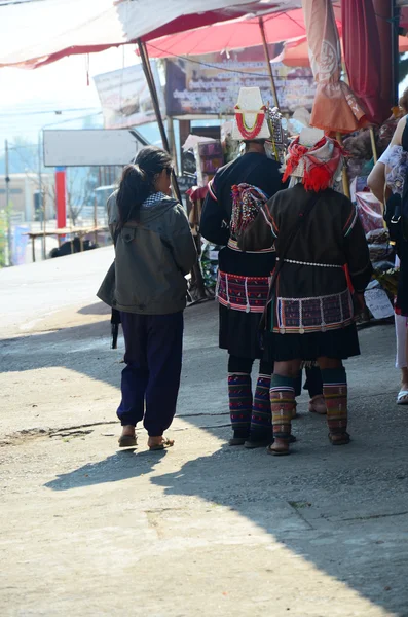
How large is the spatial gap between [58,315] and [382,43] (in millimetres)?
7968

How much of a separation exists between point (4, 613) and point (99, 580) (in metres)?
0.46

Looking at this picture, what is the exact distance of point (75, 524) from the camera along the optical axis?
6773 mm

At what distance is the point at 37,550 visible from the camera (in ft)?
20.6

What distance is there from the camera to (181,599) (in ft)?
17.3

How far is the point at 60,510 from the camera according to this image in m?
7.22

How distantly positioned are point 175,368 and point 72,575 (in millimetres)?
3171

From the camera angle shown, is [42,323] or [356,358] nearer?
[356,358]

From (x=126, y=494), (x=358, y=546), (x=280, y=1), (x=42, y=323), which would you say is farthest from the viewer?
(x=42, y=323)

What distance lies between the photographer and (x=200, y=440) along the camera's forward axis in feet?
30.1

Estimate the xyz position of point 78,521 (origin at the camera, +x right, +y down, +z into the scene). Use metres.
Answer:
(-0.55, 0.93, 6.84)

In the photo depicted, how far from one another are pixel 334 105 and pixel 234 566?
26.0ft

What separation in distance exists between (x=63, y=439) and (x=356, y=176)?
514 cm

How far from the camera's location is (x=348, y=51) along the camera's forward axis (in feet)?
44.2

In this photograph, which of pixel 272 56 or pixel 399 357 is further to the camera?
pixel 272 56

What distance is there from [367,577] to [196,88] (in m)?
36.0

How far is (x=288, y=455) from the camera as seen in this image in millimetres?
8299

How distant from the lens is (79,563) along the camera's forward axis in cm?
594

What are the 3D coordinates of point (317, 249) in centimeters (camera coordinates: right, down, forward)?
(58, -30, 801)

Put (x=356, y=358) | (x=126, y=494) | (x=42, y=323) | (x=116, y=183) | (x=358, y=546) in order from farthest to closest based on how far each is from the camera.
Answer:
(x=42, y=323) > (x=356, y=358) > (x=116, y=183) > (x=126, y=494) > (x=358, y=546)

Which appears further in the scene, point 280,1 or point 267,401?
point 280,1

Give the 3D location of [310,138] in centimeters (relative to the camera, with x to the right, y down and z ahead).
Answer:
(55, -88, 808)

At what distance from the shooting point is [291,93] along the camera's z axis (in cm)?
4048
